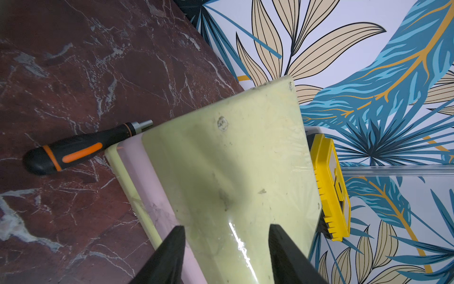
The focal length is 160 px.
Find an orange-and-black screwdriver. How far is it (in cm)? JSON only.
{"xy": [46, 160], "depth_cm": 17.9}
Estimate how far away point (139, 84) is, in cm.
29.4
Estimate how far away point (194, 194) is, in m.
0.104
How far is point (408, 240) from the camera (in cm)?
57.4
